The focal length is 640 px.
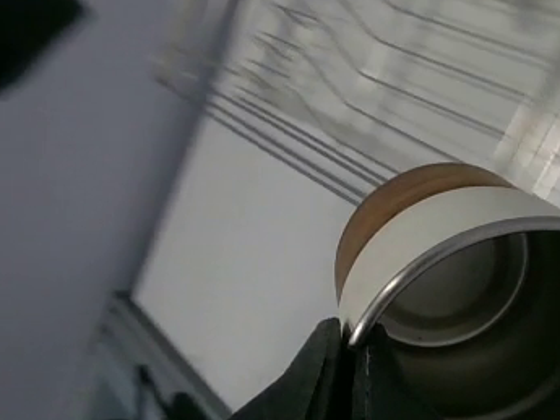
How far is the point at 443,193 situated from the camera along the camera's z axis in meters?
0.154

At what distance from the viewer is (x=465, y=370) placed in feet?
0.596

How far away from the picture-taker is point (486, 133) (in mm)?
474

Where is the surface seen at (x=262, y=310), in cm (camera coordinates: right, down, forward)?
(-1.6, 9.9, 62.8)

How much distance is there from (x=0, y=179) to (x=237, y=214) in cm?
24.6

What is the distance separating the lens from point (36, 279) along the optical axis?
2.534 ft

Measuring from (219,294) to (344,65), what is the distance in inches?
10.52

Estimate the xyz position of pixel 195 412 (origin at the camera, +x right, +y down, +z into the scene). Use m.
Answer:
(-0.085, 0.207, 0.656)

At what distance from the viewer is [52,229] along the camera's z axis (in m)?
0.760

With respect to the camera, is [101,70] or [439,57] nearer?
[439,57]

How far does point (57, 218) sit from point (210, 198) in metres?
0.176

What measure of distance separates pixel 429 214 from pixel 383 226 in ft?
0.052

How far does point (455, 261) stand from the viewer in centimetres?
18.4

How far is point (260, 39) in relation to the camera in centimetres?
70.1

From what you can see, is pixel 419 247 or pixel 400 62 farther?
pixel 400 62

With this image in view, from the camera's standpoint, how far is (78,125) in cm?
72.8

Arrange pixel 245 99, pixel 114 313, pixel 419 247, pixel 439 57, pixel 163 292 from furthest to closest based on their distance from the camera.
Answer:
1. pixel 114 313
2. pixel 163 292
3. pixel 245 99
4. pixel 439 57
5. pixel 419 247

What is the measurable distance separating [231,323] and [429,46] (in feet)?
1.093

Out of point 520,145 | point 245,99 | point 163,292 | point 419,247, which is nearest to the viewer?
point 419,247

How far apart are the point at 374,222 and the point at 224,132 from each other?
578mm

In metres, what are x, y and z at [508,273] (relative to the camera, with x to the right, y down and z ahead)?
(0.069, 0.019, 0.184)

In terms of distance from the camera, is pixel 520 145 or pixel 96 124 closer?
pixel 520 145

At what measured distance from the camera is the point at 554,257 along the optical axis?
173mm
